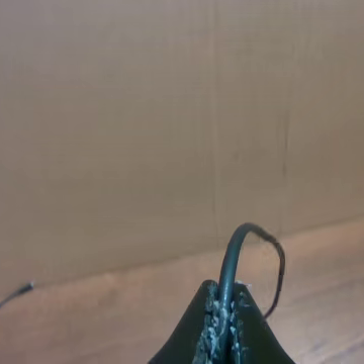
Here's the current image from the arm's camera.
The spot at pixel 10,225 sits 621 millimeters from the camera.
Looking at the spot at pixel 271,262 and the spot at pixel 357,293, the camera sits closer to the spot at pixel 357,293.
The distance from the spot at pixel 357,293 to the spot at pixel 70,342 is 524 millimeters.
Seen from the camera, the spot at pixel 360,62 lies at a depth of 526 millimeters.
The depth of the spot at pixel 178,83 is 516 millimeters.
